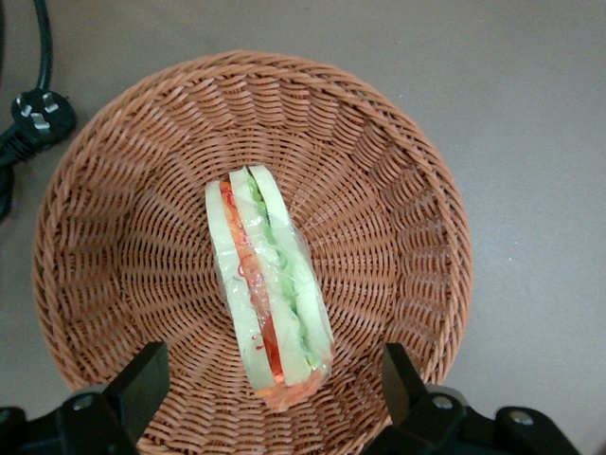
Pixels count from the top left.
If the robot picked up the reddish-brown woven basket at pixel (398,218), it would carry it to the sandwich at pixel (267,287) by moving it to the left in the frame.
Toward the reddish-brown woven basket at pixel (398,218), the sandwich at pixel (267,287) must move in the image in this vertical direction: up.
